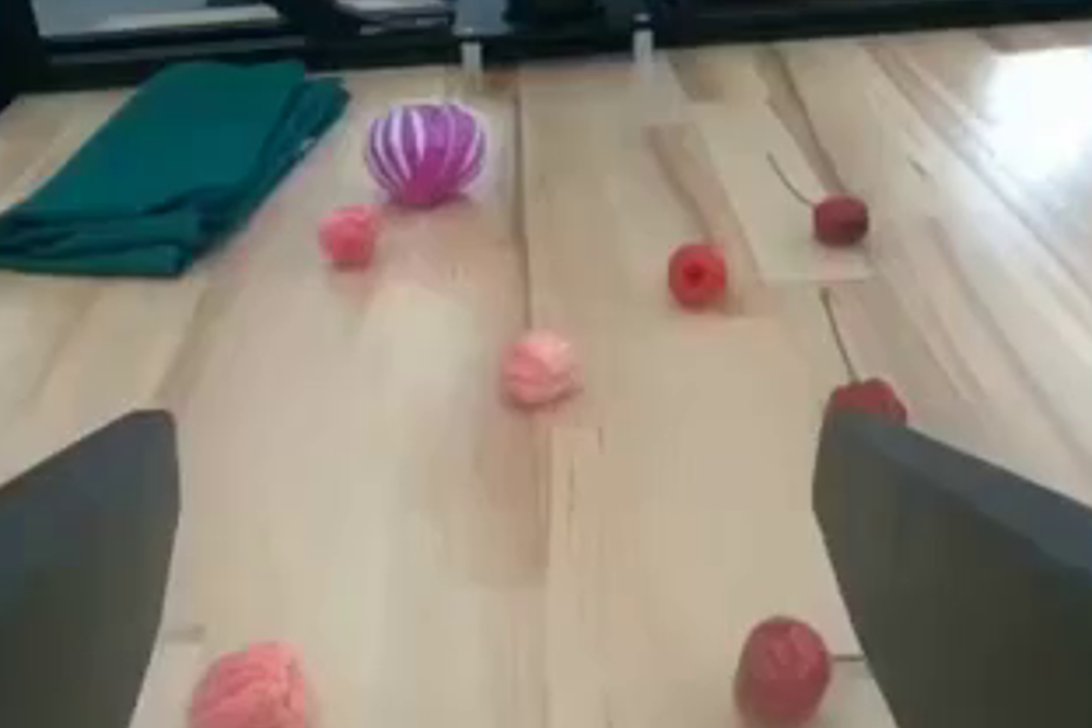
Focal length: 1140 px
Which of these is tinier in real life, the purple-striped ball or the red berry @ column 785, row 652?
The red berry
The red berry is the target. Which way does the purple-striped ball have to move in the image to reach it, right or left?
Right
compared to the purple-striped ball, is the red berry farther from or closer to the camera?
Closer
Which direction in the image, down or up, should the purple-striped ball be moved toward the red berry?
Down
